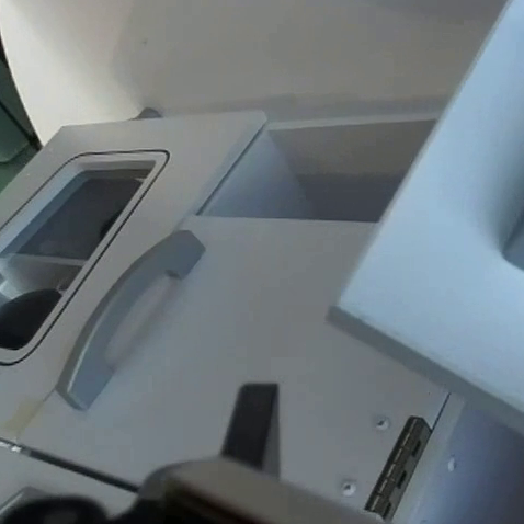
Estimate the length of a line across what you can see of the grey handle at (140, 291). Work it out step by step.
True size ≈ 12.3 cm
Edges: (62, 397), (186, 231)
Size in pixels = √((186 − 62)² + (397 − 231)²) = 207 px
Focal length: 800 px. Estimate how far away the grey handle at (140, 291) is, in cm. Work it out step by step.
Depth = focal length × true size ÷ size in pixels = 800 × 12.3 ÷ 207 = 47.5 cm
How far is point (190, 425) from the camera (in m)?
0.409
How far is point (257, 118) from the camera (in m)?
0.596
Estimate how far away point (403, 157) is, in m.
0.550
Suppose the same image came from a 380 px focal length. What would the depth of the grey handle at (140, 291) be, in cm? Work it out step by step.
Depth = focal length × true size ÷ size in pixels = 380 × 12.3 ÷ 207 = 22.6 cm
